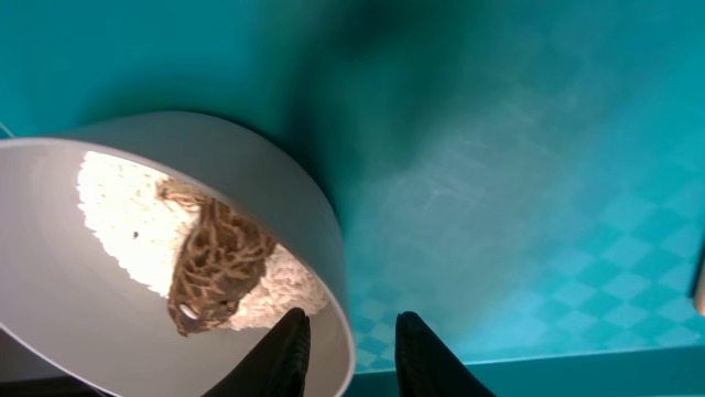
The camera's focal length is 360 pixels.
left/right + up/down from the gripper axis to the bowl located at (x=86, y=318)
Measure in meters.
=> 0.100 meters to the left, 0.027 meters down
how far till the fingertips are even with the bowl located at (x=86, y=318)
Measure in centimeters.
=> approximately 2.9 centimeters
